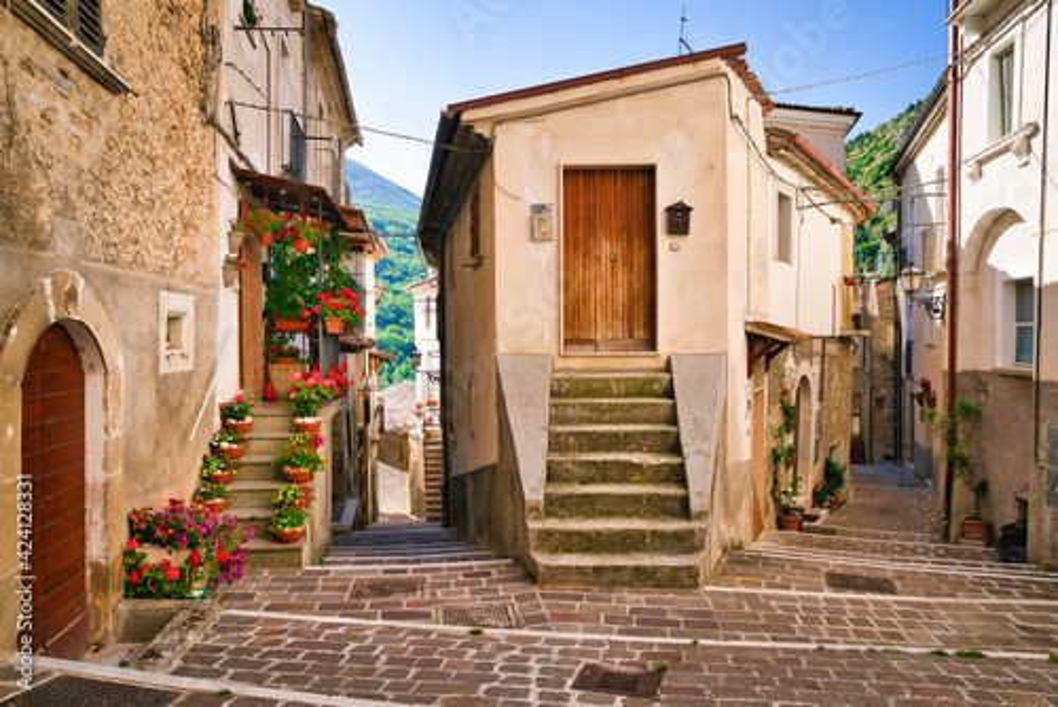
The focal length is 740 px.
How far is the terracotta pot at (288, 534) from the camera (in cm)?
694.5
